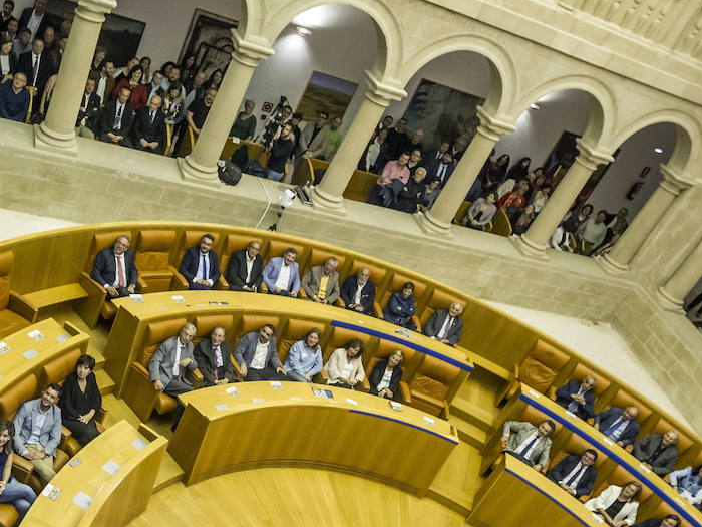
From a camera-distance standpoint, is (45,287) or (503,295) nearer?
(45,287)

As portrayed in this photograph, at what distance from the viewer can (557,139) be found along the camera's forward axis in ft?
53.7

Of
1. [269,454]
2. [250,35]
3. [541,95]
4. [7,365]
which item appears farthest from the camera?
[541,95]

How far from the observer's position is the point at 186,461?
782 cm

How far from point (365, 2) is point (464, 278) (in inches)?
191

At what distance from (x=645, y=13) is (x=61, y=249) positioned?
9.10 metres

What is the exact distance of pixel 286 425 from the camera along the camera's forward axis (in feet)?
27.6

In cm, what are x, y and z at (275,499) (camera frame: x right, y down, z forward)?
(-80, 247, 834)

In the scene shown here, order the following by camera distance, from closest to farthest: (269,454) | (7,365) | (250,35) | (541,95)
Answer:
(7,365), (269,454), (250,35), (541,95)

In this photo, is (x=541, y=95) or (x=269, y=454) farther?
(x=541, y=95)

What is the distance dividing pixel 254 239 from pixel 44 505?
5.06 m

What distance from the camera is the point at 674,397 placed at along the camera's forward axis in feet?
44.1

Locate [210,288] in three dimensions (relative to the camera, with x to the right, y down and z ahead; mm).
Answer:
(-1735, 308, 9804)

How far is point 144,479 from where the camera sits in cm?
698

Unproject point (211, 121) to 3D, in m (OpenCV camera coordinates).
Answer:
(-1.91, -1.92, 10.96)

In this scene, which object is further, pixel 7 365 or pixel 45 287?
pixel 45 287

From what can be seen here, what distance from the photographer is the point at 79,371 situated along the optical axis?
23.4ft

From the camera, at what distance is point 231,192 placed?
11336 millimetres

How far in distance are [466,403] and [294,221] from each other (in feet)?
11.7

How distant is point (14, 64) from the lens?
10.5 m

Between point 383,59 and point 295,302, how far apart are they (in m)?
3.83

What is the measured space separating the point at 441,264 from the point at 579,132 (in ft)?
16.1

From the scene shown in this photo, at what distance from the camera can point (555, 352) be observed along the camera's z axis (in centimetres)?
1146
